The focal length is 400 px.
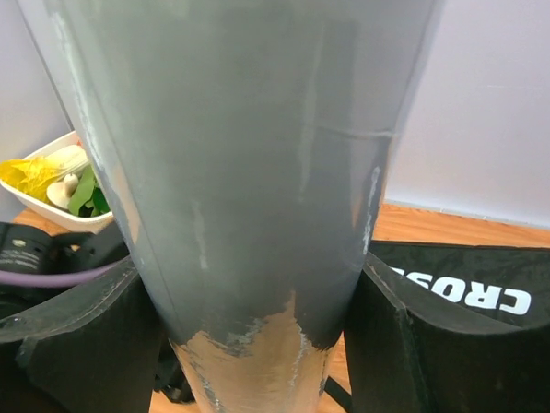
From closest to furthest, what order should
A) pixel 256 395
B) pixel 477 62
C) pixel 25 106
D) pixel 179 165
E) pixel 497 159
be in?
pixel 179 165, pixel 256 395, pixel 477 62, pixel 497 159, pixel 25 106

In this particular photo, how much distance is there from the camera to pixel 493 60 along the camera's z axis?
1.917ft

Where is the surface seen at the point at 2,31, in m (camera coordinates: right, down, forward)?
(-0.571, -0.365, 0.779)

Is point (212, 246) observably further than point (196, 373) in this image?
No

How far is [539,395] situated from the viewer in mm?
48

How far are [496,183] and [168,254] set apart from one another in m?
0.742

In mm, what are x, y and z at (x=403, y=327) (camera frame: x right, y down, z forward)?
(25, 24, 79)

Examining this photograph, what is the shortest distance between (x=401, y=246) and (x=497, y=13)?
36.8 centimetres

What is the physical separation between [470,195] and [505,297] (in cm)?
20.4

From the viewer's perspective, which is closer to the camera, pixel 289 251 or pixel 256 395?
pixel 289 251

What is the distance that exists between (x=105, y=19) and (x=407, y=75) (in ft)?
0.147

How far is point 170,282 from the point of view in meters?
0.086

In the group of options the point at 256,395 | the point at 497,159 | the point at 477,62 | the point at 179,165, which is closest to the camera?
the point at 179,165

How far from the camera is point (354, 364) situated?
11.9cm

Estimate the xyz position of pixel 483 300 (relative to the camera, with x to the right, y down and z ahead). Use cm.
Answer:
(30.2, 13.6, 59.3)

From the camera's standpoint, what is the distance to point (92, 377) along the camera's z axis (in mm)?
77

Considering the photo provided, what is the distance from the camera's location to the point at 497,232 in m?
0.699

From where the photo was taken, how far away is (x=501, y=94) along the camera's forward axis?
609 mm

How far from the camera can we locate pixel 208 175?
0.062 m

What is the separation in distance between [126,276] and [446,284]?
607 millimetres

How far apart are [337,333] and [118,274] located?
0.214ft

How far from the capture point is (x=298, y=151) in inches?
2.39

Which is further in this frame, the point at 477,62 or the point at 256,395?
the point at 477,62
